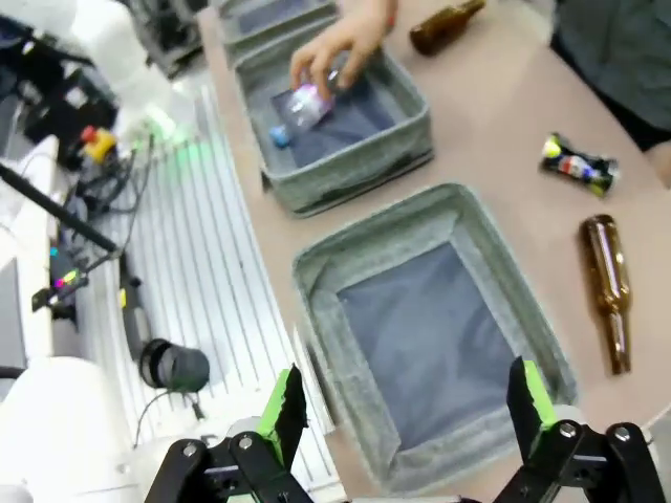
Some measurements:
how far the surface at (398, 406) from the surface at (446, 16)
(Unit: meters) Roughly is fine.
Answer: Roughly 0.60 m.
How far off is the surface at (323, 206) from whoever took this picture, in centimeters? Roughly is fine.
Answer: Roughly 51 cm.
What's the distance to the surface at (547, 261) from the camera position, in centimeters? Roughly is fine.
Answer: Roughly 42 cm.
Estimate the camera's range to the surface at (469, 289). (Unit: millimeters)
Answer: Roughly 426 mm.
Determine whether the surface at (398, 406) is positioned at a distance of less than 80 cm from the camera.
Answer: Yep.
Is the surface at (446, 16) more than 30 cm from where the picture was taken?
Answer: Yep.
